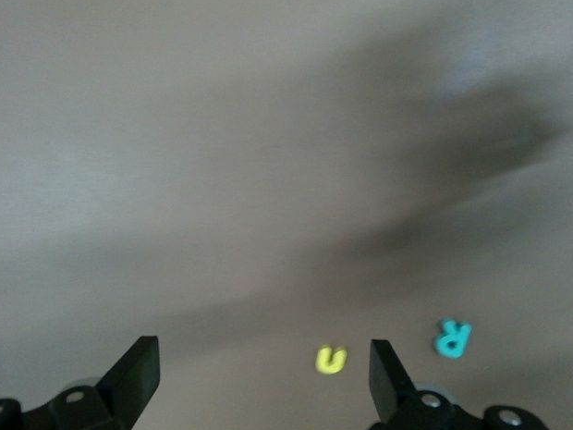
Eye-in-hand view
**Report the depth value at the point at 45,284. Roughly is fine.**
32 cm

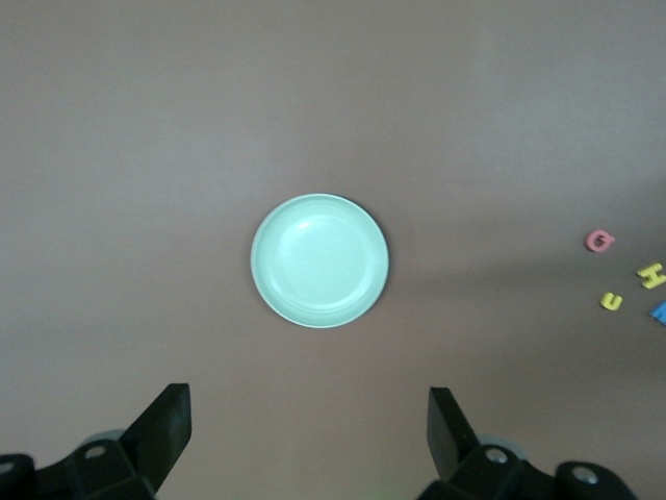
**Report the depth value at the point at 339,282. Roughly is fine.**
62 cm

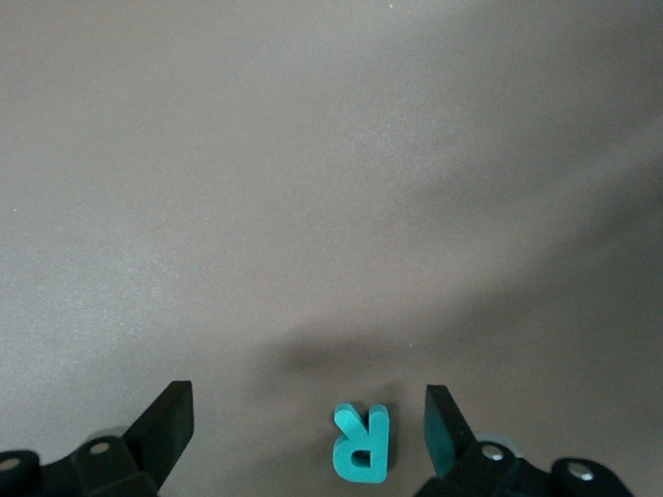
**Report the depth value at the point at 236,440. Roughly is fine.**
19 cm

